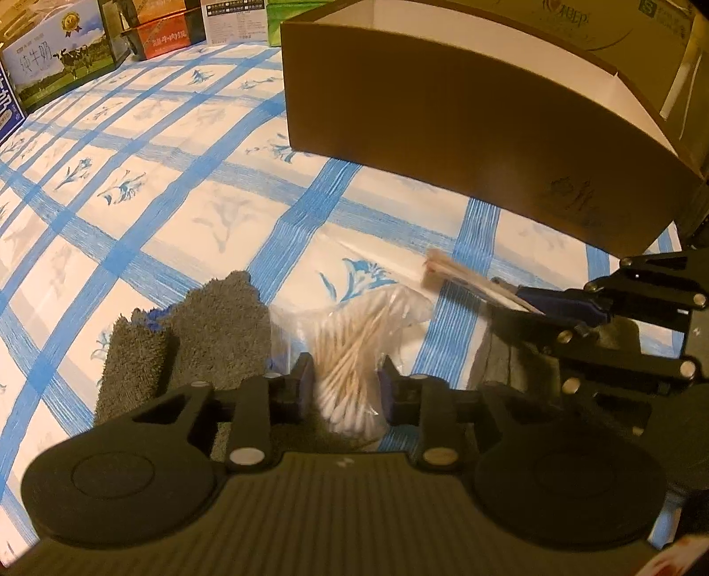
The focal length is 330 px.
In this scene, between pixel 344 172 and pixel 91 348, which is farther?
pixel 344 172

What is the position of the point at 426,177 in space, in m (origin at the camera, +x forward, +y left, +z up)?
(0.252, -0.065, 0.084)

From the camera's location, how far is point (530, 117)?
174 mm

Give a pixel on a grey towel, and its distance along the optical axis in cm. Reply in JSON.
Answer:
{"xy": [208, 337], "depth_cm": 17.5}

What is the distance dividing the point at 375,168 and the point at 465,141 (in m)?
0.080

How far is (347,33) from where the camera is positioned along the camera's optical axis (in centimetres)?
17.3

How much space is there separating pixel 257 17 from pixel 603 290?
620 millimetres

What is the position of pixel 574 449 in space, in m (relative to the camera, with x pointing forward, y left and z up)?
(0.052, -0.049, -0.036)

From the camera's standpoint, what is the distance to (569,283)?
21.0 cm

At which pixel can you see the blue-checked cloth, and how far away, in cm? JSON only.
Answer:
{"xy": [186, 213], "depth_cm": 23.4}

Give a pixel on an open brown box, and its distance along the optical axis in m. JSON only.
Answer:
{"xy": [465, 133], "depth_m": 0.207}

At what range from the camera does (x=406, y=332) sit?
188mm

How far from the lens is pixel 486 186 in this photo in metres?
0.237

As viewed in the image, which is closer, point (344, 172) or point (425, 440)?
point (425, 440)

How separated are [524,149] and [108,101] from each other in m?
0.573

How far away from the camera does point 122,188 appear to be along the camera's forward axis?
253 mm

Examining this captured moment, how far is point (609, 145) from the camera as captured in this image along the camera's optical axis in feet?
0.518

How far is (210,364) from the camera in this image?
6.50 inches

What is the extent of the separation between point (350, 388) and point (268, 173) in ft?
0.628

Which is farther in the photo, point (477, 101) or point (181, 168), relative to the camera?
point (181, 168)
